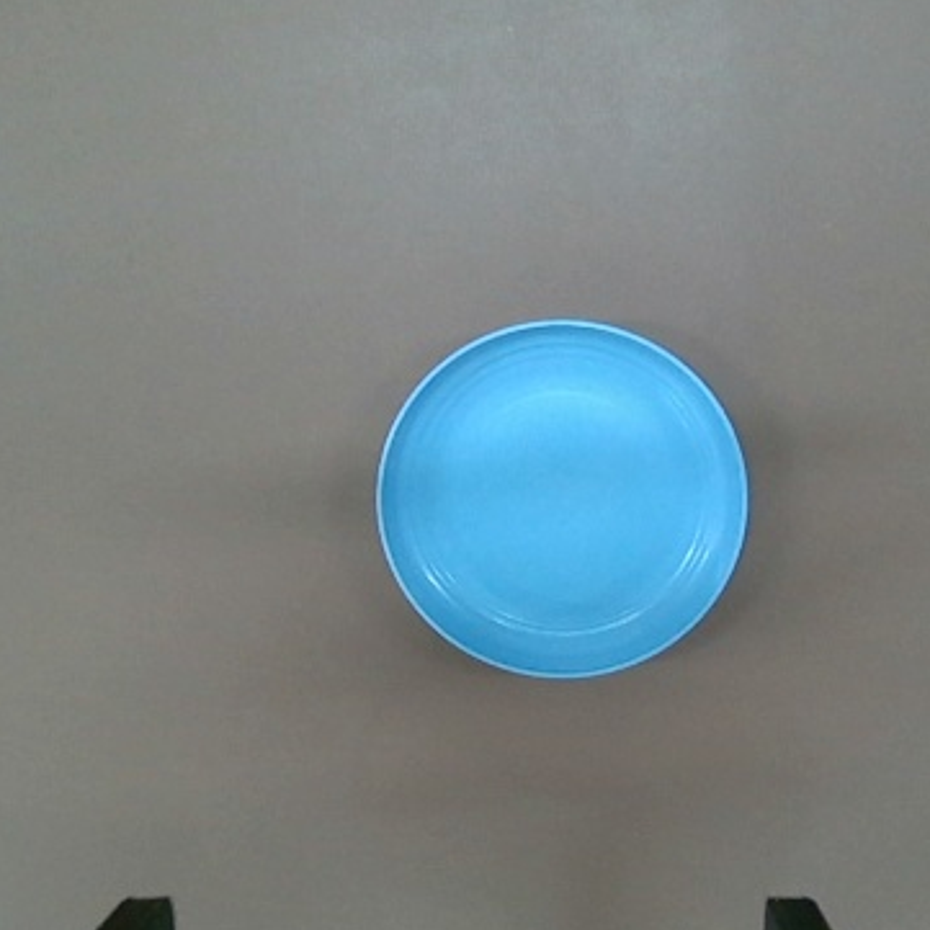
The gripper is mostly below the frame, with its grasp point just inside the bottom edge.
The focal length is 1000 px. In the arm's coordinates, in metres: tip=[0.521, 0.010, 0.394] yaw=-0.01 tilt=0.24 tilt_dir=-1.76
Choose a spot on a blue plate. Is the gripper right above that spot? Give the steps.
Blue plate: at (560, 467)
Spot straight below the gripper: (547, 422)
Error right in the picture ≈ 0.006 m
Error up in the picture ≈ -0.024 m
Picture right, in the arm's axes = (cos(yaw), sin(yaw)) = (cos(-0.01), sin(-0.01)) = (1.000, -0.010)
Picture up, in the arm's axes = (-sin(yaw), cos(yaw)) = (0.010, 1.000)
Move = error right × picture right + error up × picture up = 0.006 × (1.000, -0.010) + (-0.024) × (0.010, 1.000) = (0.006, -0.024) m
Goal = tip + move = (0.521, 0.010) + (0.006, -0.024) = (0.527, -0.014) m
Distance to move = √(0.006² + (-0.024)²) = 0.025 m
Lined up (within 0.02 m)? 0.025 ≥ 0.02, so no
